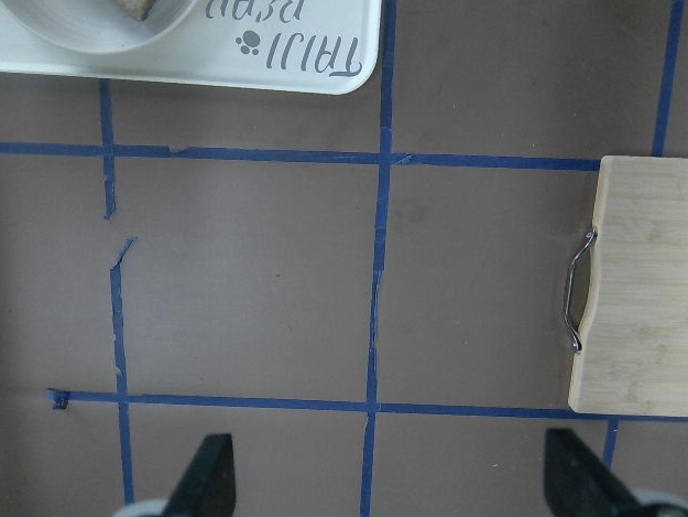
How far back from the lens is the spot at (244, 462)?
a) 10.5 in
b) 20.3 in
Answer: b
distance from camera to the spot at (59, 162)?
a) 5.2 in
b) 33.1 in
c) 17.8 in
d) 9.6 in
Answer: c
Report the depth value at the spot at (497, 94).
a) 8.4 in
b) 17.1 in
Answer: b
